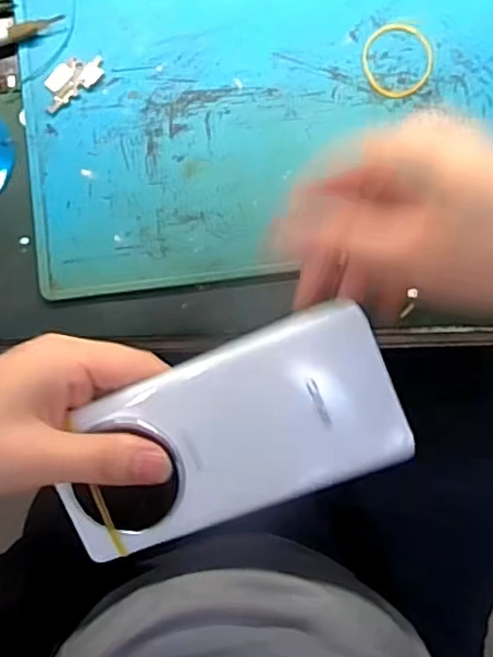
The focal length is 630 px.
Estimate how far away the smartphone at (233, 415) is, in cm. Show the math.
Edges: (58, 494), (389, 374)
Real size across the view: about 16.1 cm
Apparent size = sqrt((389 - 58)^2 + (494 - 374)^2) = 352 px
Distance from the camera = focal length * real size / apparent size = 630 * 16.1 / 352 = 28.8 cm
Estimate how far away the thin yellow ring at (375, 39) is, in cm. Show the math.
Edges: (397, 23), (397, 99)
Real size across the view: about 4.4 cm
Apparent size = 99 - 23 = 76 px
Distance from the camera = focal length * real size / apparent size = 630 * 4.4 / 76 = 36.5 cm
